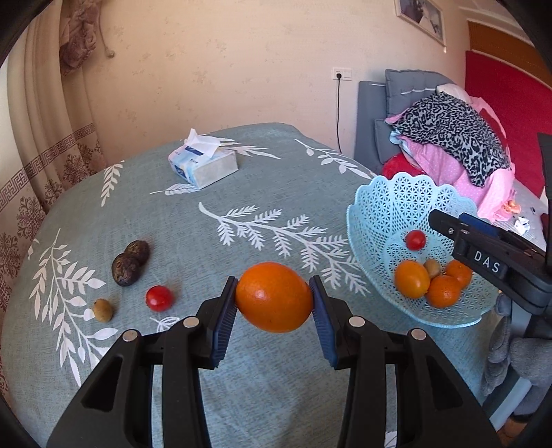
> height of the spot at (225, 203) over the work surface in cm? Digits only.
0.0
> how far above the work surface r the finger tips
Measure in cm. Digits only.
8.0
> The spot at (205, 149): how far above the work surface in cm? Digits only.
5.4
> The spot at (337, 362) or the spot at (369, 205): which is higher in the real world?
spot at (337, 362)
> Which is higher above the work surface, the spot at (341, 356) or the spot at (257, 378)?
spot at (341, 356)
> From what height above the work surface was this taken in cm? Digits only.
19.5
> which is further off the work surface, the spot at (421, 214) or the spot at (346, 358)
spot at (346, 358)
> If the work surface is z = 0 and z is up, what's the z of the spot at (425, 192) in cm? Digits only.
5.1
